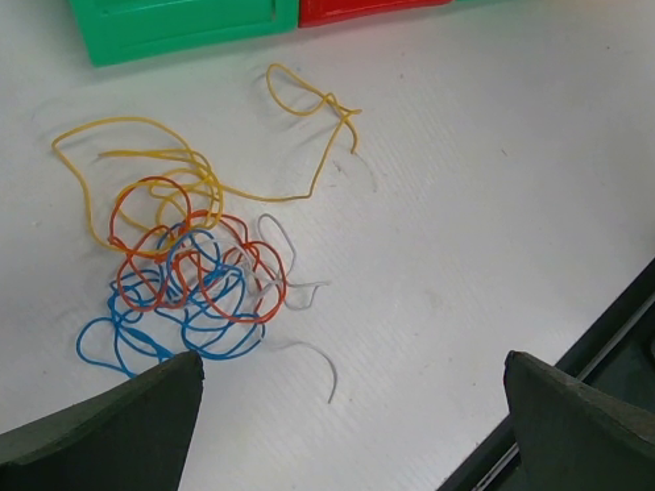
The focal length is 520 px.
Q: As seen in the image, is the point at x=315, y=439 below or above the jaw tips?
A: Below
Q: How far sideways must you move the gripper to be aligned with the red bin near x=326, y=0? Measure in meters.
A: Left by 0.018m
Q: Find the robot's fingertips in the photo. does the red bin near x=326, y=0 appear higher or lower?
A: Higher
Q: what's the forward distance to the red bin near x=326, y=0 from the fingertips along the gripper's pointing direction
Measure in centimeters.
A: 25.5cm
